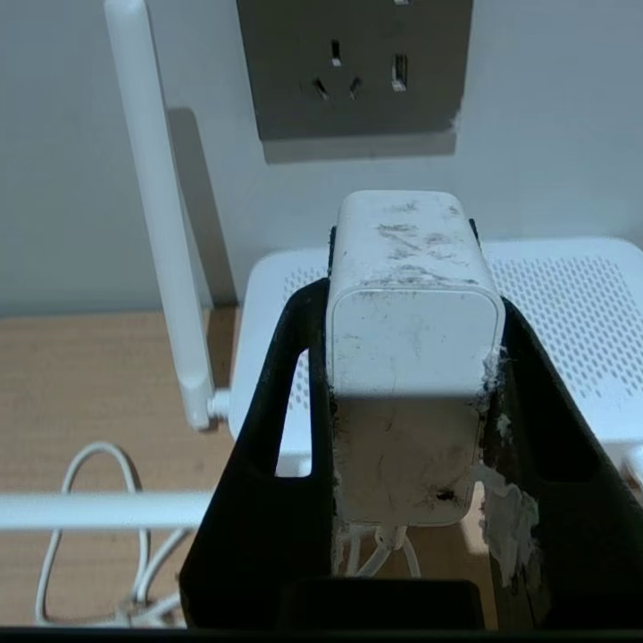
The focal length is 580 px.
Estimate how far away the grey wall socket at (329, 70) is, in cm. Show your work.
Physical span ~ 8.6 cm
Endpoints: (248, 70), (464, 70)
Apparent span = 464 - 248 = 216 px
Distance = focal length * physical span / apparent span = 580 * 8.6 / 216 = 23.1 cm
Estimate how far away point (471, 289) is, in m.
0.094
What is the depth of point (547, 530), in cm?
7.2
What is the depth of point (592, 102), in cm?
25.0
